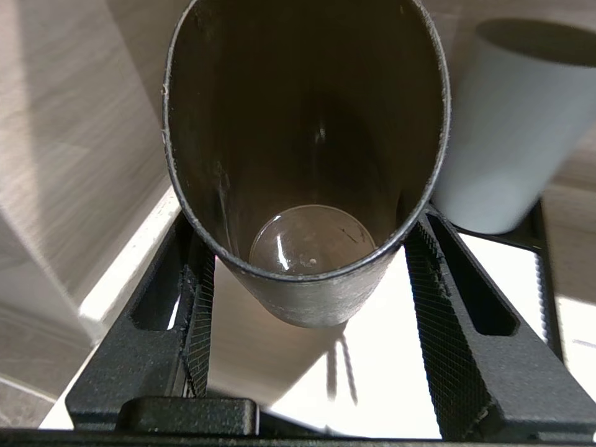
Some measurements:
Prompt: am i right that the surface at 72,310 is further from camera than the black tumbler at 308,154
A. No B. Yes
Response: B.

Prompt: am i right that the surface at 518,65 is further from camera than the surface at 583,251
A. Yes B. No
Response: B.

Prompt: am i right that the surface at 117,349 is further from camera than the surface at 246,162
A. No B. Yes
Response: A.

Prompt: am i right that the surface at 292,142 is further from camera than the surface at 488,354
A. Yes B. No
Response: A.

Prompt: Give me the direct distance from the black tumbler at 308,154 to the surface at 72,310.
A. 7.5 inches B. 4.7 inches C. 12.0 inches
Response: A.

